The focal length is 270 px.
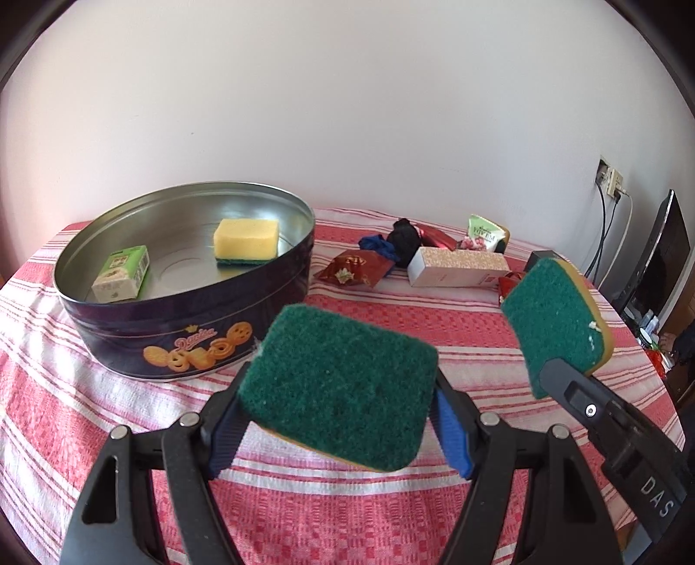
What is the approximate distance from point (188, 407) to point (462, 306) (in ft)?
0.88

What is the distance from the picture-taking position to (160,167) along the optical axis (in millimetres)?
341

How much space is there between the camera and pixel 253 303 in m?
0.16

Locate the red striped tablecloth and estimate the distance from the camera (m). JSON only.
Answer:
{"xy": [391, 313], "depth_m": 0.244}

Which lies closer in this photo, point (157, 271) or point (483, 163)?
point (157, 271)

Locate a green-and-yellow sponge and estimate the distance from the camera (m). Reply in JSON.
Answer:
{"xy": [343, 383], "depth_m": 0.091}

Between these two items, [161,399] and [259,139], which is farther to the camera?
[259,139]

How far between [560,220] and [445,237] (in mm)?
492

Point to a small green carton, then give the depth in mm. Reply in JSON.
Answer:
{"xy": [122, 273], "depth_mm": 187}

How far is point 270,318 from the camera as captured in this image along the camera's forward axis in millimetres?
185

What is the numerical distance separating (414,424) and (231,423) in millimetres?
63

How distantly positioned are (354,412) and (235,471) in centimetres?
9.1

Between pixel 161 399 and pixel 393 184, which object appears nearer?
pixel 161 399

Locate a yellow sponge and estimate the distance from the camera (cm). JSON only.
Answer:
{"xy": [246, 241], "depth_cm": 25.5}

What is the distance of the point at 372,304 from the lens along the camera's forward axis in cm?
25.0

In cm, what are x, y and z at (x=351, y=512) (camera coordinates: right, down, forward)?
(0.6, 11.4, 10.7)

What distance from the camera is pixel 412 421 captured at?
8.3 cm

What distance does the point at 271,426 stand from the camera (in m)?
0.08

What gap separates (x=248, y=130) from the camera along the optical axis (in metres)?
0.34

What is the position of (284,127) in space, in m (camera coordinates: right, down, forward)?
(-0.084, -0.259, 0.341)

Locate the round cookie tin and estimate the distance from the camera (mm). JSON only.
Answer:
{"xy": [191, 330], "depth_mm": 139}

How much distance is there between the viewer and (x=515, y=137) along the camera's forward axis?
0.36m

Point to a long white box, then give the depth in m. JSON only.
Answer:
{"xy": [458, 267], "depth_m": 0.259}
